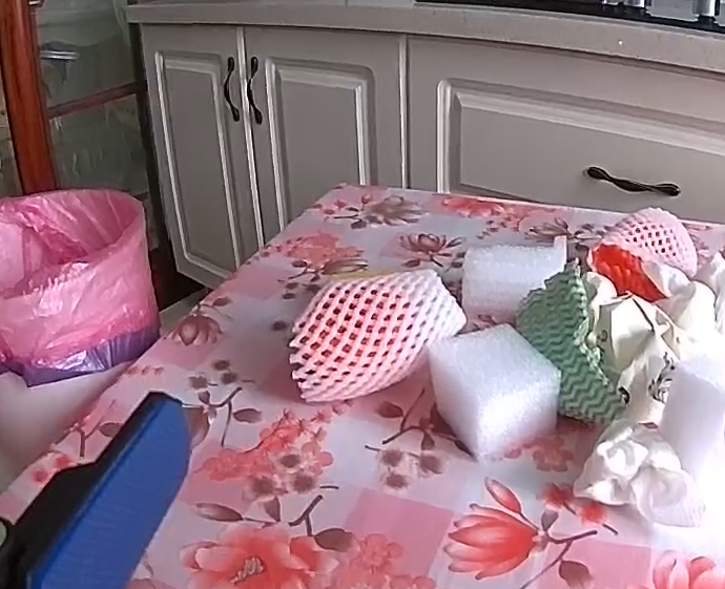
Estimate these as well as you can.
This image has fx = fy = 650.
- lens-to-surface at (189, 253) distance (cm): 160.0
- the surface at (580, 253) or the surface at (485, 16) farther away: surface at (485, 16)
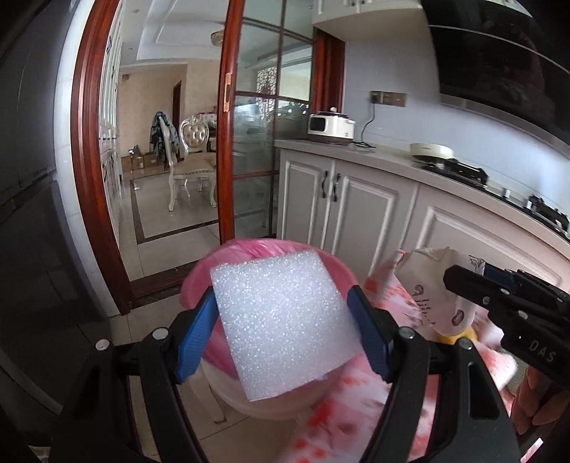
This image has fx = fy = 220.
- lens-to-surface at (325, 59) distance (cm): 117.8
- the surface at (336, 123) or the surface at (356, 144) farther away: surface at (356, 144)
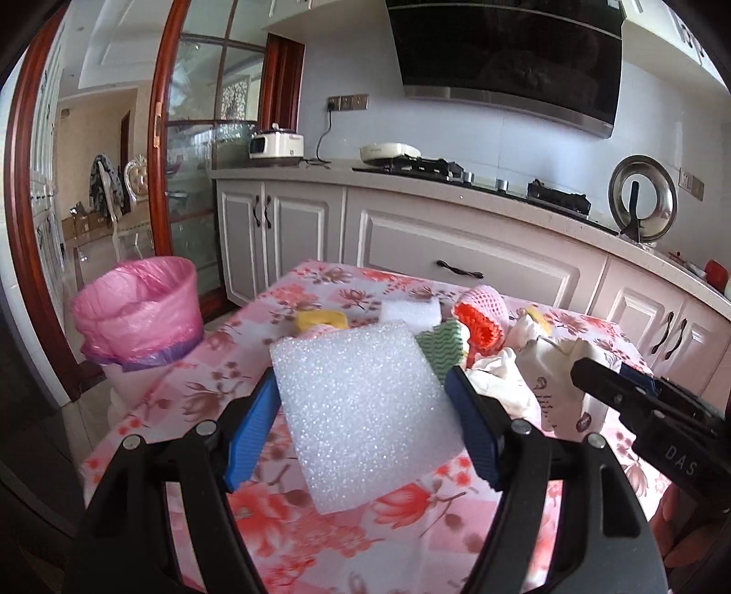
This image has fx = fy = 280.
- lens-to-surface at (288, 187) distance (cm): 89.1
- the surface at (550, 491) or the surface at (219, 99) farther away: surface at (219, 99)
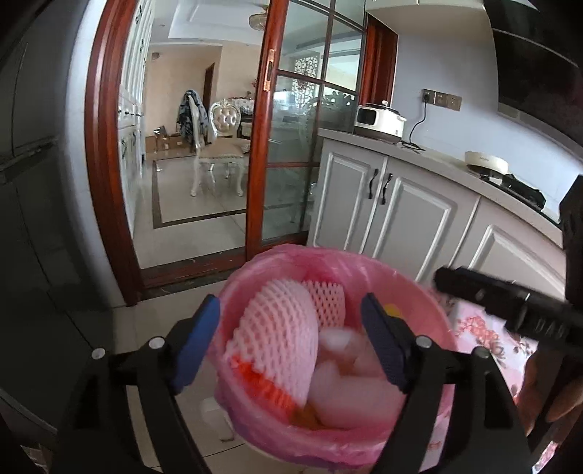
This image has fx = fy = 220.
- lens-to-surface at (470, 136) distance (cm): 80.8
- the surface at (179, 352) or the surface at (463, 198) farther away: surface at (463, 198)
